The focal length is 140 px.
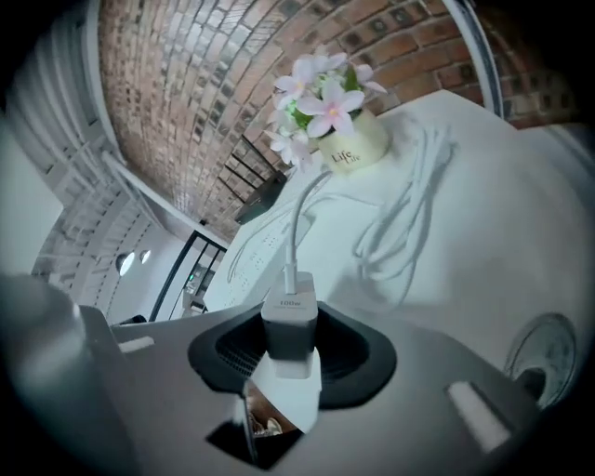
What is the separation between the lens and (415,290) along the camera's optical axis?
0.08 m

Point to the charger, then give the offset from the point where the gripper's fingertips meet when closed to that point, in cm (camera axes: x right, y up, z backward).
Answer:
(290, 323), offset (0.3, 0.4, 3.9)

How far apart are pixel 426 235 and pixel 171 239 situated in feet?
15.99

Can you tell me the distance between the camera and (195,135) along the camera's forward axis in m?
0.52

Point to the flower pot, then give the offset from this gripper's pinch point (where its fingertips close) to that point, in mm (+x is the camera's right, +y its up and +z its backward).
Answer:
[351,150], offset (92, 183, -84)

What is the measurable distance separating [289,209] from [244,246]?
192 mm

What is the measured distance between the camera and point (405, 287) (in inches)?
3.42

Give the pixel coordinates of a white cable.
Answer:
(296, 218)

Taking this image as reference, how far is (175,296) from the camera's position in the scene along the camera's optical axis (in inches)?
98.58

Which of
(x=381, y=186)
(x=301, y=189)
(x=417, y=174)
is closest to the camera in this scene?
(x=417, y=174)

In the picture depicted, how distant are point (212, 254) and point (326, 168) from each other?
196.7 cm

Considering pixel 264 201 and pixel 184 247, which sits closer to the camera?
pixel 264 201

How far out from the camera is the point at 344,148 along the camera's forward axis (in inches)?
7.67

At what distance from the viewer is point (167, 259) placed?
318.6 centimetres

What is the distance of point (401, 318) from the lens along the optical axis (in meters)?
0.08

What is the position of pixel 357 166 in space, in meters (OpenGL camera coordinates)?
(0.101, 0.112, -0.211)

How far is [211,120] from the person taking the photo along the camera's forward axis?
1.435ft

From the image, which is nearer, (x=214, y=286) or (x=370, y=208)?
(x=370, y=208)

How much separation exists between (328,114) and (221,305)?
0.42 meters

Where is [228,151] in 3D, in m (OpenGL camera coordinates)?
(-0.325, 0.391, -0.567)
